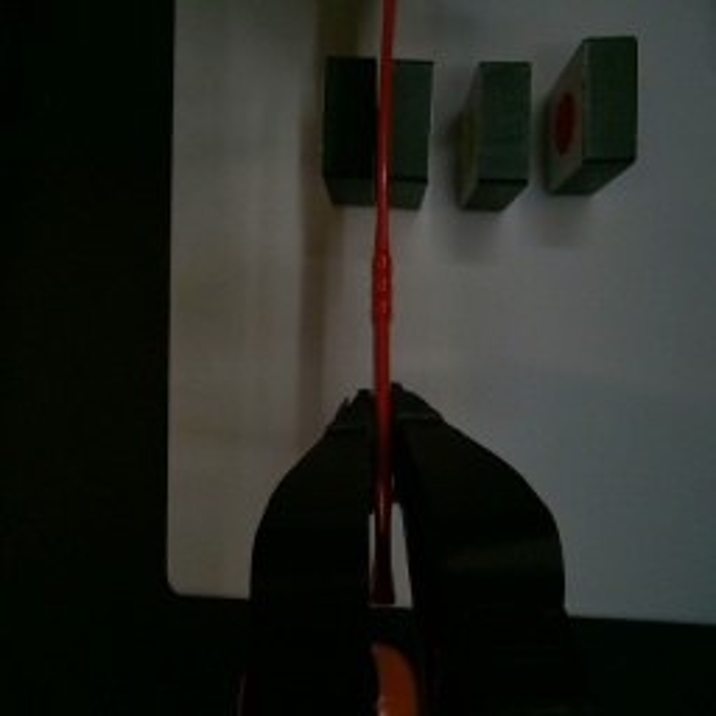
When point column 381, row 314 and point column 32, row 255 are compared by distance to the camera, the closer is point column 381, row 314.
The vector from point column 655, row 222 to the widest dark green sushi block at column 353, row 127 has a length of 12.7 cm.
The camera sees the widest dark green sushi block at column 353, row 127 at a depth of 15.1 cm.
